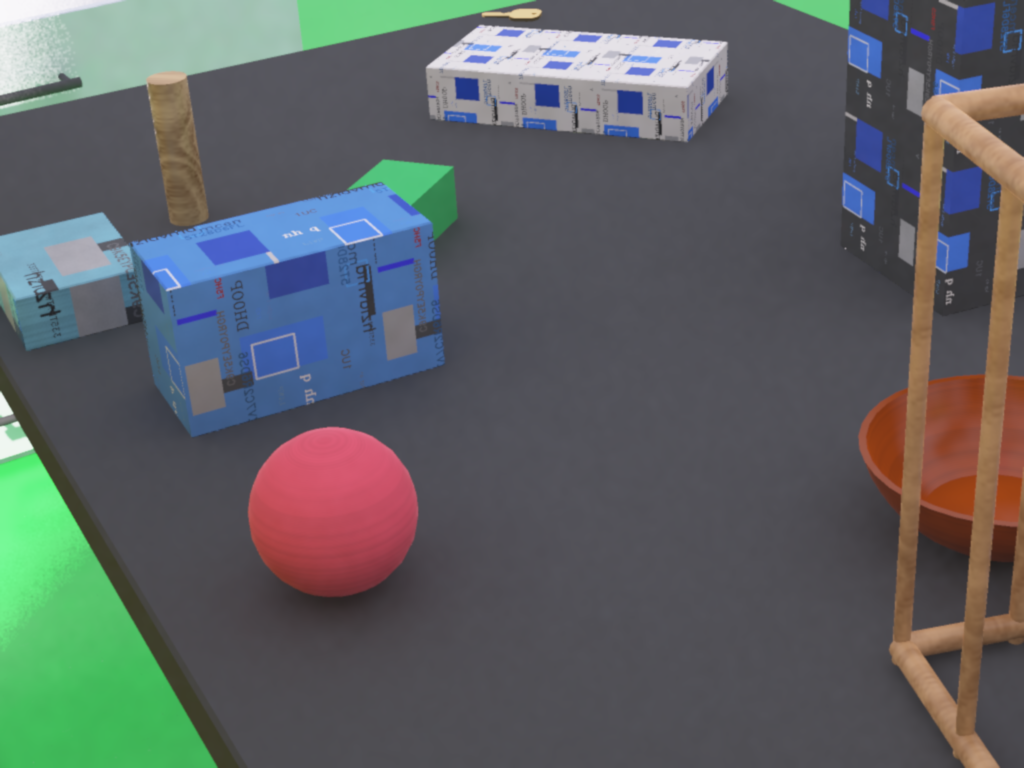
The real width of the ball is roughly 6 cm.
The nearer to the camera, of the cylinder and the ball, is the ball.
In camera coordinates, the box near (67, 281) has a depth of 89 cm.
